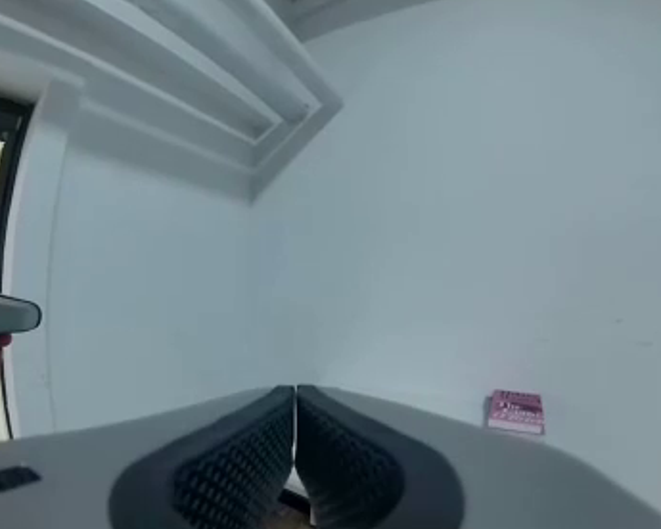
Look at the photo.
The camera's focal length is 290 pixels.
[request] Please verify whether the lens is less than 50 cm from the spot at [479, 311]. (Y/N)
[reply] N
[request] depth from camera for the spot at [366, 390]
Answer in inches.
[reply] 46.2 in
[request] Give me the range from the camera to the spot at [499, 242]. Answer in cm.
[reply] 100.8 cm
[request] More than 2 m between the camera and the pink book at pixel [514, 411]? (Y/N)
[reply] N
